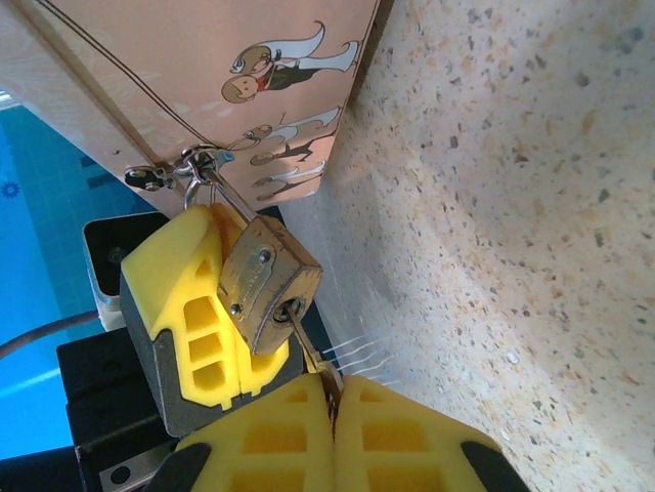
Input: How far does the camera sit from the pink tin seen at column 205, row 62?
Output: 9.8 cm
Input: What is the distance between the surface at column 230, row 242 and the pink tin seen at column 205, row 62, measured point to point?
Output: 4.9 cm
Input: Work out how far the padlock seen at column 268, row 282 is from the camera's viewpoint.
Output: 10.9 cm
